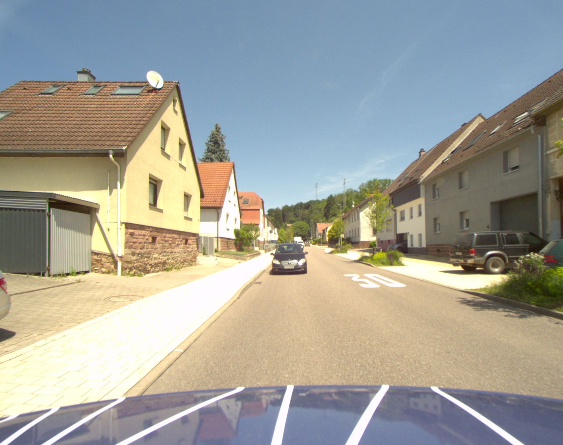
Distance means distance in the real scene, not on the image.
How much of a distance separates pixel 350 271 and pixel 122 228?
1122 cm

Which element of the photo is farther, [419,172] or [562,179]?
[419,172]

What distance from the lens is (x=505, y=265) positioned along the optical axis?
36.3 feet

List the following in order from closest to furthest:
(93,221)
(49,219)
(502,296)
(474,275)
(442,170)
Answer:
(502,296) < (49,219) < (93,221) < (474,275) < (442,170)

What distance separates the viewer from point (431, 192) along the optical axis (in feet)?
77.7

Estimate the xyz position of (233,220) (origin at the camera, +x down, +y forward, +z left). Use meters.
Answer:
(-0.09, 28.75, 4.81)

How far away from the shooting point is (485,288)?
8782mm

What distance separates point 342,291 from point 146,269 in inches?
317

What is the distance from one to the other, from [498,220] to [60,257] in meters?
21.1

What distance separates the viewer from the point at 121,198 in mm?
10443

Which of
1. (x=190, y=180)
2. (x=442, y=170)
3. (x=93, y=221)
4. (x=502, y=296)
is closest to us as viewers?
(x=502, y=296)

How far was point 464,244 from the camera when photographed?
11689 mm

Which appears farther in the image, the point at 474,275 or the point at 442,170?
the point at 442,170

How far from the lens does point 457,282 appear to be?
10226mm

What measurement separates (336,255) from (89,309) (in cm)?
2737

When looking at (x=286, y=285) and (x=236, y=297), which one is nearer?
(x=236, y=297)

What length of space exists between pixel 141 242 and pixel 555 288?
13.0 meters

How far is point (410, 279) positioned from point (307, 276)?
471cm

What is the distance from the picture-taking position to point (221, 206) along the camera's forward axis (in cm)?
2421

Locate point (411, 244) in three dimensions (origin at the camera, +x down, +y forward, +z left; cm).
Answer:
(233, 2794, -1317)

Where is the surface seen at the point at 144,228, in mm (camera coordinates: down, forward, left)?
(300, 11713, 5579)

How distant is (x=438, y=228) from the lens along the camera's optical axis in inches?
910

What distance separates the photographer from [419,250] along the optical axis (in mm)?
25957
